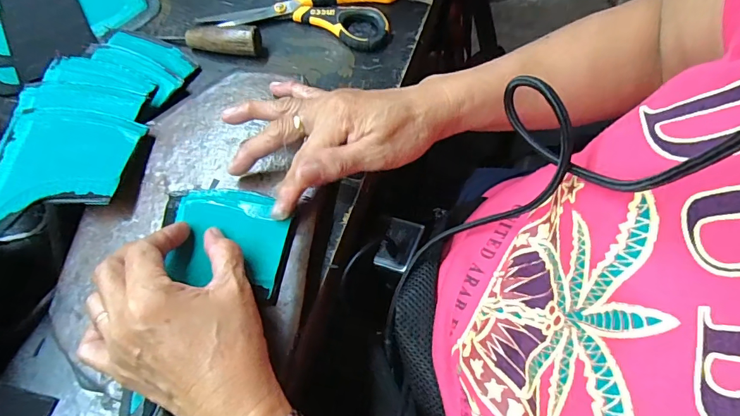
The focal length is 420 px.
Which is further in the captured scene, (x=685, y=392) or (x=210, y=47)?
(x=210, y=47)

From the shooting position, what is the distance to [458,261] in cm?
30.7

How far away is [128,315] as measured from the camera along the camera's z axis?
0.228m

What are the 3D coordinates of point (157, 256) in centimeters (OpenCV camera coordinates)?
(-13.0, 3.0, 25.7)

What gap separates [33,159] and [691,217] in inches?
15.68

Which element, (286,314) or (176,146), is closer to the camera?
(286,314)

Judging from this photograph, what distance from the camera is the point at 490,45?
0.800 metres

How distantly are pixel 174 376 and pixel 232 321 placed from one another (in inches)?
1.61

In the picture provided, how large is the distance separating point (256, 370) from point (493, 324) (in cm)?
13.6

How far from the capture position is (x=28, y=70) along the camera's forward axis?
14.84 inches

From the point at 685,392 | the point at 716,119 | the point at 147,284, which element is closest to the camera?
the point at 685,392

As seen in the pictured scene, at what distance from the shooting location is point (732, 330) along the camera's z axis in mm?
144

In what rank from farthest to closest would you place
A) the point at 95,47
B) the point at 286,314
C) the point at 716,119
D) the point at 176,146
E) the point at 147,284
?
the point at 95,47
the point at 176,146
the point at 286,314
the point at 147,284
the point at 716,119

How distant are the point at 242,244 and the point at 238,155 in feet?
0.217

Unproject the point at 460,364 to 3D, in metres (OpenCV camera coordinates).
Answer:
(0.054, 0.093, 0.248)

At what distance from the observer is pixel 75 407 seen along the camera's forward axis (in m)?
0.282

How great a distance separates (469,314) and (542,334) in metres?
0.060

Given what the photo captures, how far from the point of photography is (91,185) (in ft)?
0.989

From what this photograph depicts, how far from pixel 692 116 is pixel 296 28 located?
0.347 metres

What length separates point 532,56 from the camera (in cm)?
31.9

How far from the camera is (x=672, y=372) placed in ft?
0.493

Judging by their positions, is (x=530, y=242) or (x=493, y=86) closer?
(x=530, y=242)

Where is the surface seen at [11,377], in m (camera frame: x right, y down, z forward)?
(-0.245, 0.116, 0.286)
